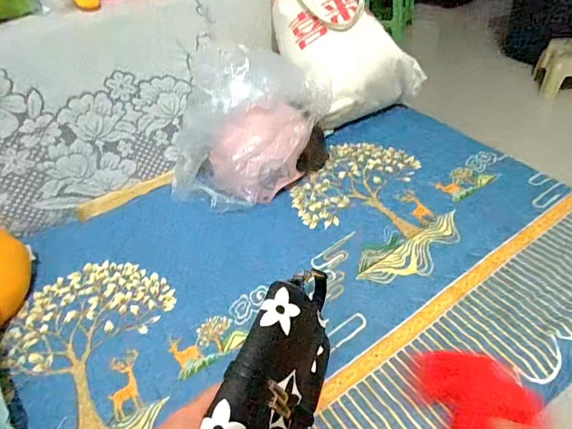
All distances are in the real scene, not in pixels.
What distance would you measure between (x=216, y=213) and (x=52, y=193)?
13.44 inches

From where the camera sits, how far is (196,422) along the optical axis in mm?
396

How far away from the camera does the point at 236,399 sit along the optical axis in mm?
425

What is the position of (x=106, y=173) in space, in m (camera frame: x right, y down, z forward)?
(-0.385, -0.088, 0.881)

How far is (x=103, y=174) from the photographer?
879 millimetres

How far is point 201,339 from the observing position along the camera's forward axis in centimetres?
63.0

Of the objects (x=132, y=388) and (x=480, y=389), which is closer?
(x=480, y=389)

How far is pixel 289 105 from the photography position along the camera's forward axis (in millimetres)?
830

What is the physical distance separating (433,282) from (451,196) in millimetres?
226

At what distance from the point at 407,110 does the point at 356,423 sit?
82.5 cm

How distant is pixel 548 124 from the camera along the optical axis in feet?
6.886

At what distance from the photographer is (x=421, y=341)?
59.4 cm

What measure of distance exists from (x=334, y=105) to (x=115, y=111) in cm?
47.9

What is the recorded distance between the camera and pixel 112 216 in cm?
87.6

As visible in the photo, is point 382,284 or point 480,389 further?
point 382,284

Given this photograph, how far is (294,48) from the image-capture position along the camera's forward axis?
0.961 m

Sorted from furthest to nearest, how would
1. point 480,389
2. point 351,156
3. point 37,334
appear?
point 351,156 → point 37,334 → point 480,389

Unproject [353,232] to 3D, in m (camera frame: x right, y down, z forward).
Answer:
(0.128, 0.033, 0.775)

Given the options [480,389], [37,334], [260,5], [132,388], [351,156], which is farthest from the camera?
[260,5]

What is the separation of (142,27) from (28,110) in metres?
0.277

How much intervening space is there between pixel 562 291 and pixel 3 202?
39.53 inches

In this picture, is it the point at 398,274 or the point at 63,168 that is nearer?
the point at 398,274

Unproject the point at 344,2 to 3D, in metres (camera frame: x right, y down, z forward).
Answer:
(0.131, -0.477, 0.926)
